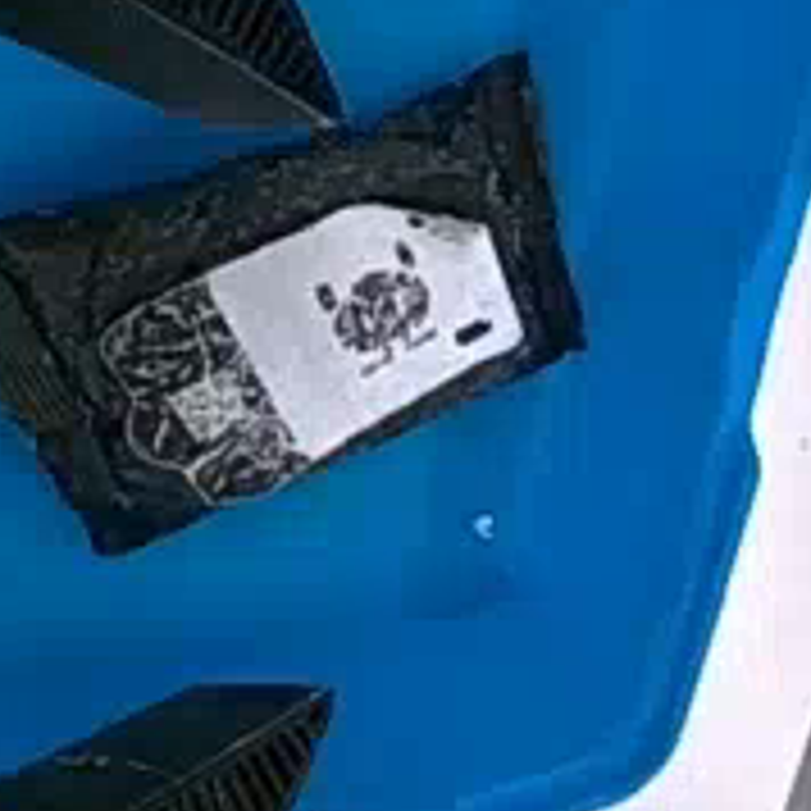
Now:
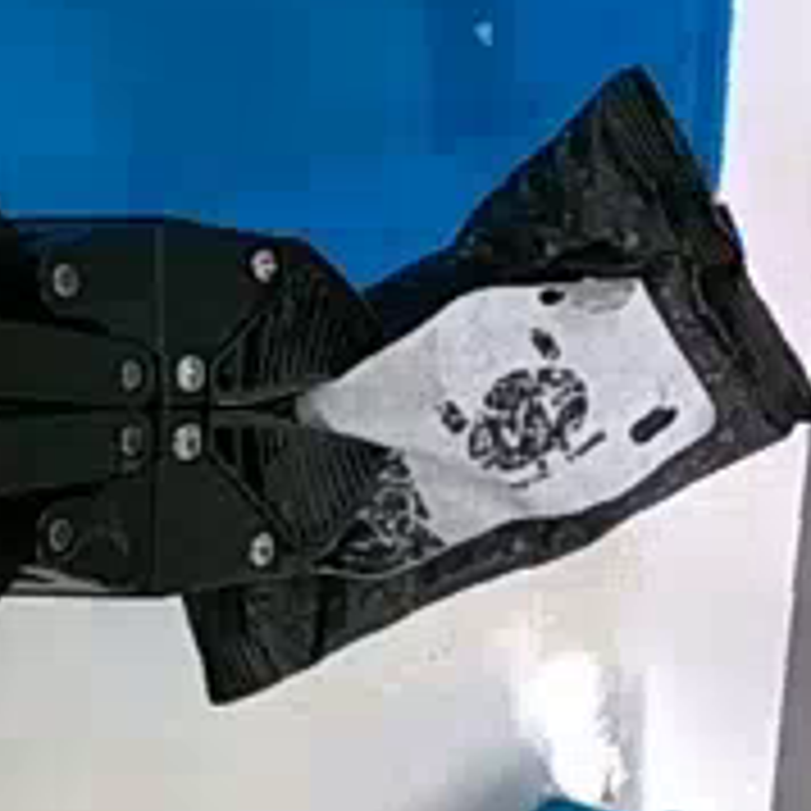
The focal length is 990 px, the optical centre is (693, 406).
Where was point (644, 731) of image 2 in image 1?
out of view
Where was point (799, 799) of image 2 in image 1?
out of view
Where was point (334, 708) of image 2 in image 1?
out of view
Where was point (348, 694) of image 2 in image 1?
out of view
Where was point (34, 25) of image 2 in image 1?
out of view
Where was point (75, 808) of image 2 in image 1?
out of view
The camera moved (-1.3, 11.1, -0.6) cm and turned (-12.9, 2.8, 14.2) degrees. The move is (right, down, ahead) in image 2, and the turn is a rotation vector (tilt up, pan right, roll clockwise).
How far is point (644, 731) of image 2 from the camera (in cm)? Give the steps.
Same point in image 1: out of view, so can't triangulate
Estimated depth ~ 57.7 cm
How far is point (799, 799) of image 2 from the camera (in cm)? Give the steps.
Same point in image 1: out of view, so can't triangulate
Estimated depth ~ 298.3 cm
